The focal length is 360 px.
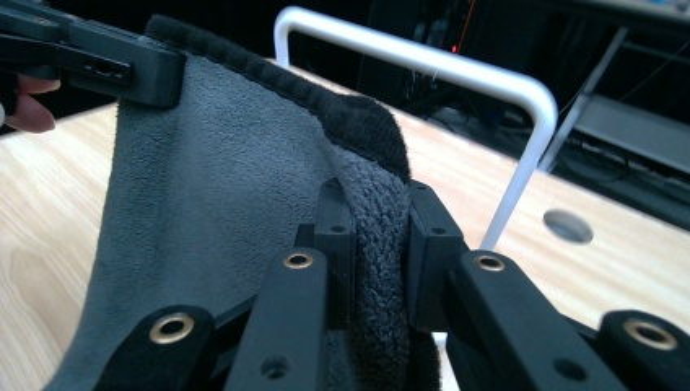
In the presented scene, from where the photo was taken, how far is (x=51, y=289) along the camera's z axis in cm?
26.8

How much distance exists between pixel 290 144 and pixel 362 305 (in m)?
0.060

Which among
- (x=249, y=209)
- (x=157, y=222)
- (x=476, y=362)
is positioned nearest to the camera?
(x=476, y=362)

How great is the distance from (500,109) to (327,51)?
768 mm

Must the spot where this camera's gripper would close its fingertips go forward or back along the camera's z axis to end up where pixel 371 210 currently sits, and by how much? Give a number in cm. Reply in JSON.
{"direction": "back", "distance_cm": 2.7}

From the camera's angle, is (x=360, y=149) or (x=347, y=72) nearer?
(x=360, y=149)

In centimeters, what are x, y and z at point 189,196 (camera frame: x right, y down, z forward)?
(-6.2, 0.0, 14.2)

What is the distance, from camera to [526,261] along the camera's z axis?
0.330 m

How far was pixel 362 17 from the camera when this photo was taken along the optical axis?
146.3 centimetres

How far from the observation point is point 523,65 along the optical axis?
136.0 cm

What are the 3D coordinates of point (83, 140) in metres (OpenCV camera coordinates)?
(-0.309, -0.064, 0.417)

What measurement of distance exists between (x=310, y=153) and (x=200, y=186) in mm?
53

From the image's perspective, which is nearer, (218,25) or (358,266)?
(358,266)

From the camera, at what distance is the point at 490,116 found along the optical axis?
5.116ft

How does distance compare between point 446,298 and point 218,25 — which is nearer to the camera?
point 446,298

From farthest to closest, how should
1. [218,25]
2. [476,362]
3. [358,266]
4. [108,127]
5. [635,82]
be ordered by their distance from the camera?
1. [635,82]
2. [218,25]
3. [108,127]
4. [358,266]
5. [476,362]

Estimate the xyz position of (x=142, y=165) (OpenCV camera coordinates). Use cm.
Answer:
(-8.6, -1.3, 15.0)

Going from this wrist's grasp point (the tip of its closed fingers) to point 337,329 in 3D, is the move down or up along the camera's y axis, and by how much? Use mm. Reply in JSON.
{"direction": "down", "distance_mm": 23}

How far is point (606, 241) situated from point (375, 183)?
0.380m

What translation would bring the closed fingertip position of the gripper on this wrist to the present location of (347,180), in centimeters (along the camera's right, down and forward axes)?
(-0.8, -1.0, -2.2)

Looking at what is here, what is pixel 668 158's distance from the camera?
1276 millimetres

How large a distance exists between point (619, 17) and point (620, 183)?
1.042 metres

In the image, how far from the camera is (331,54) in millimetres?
1511

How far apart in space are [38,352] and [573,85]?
201.4 cm

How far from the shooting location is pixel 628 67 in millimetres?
1414

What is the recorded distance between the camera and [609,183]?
5.112 feet

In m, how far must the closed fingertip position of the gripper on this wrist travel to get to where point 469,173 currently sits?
0.351
